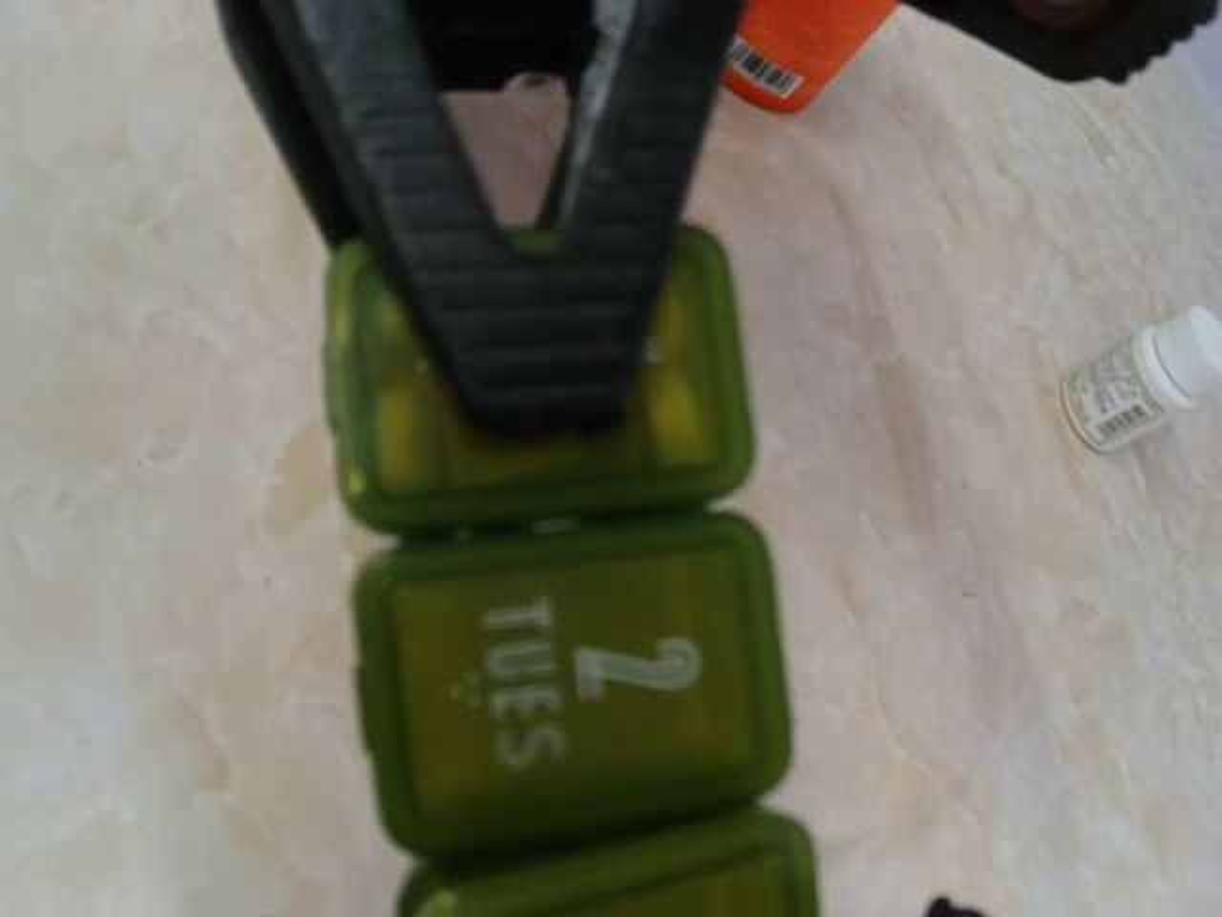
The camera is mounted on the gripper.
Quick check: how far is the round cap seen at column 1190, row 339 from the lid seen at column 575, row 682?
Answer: Straight-line distance, the round cap seen at column 1190, row 339 to the lid seen at column 575, row 682: 296 mm.
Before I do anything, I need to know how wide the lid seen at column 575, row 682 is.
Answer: The span of the lid seen at column 575, row 682 from edge to edge is 29 mm.
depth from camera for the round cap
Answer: Measured from the camera, the round cap is 297 mm away.
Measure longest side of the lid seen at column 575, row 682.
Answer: The estimated length of the lid seen at column 575, row 682 is 41 mm.
